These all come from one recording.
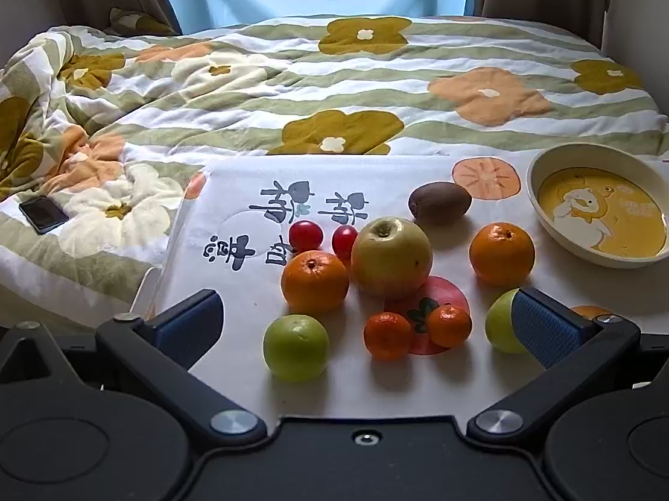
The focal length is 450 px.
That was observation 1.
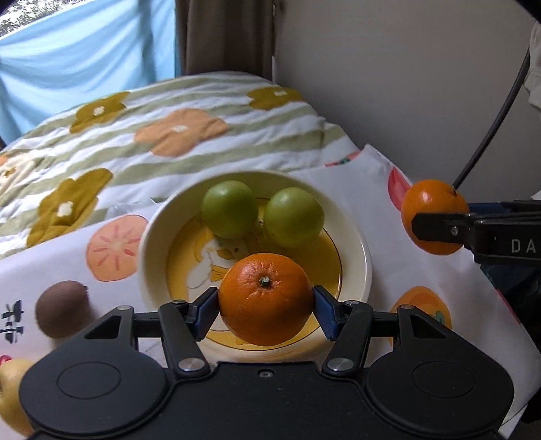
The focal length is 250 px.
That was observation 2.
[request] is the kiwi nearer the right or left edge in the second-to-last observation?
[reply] right
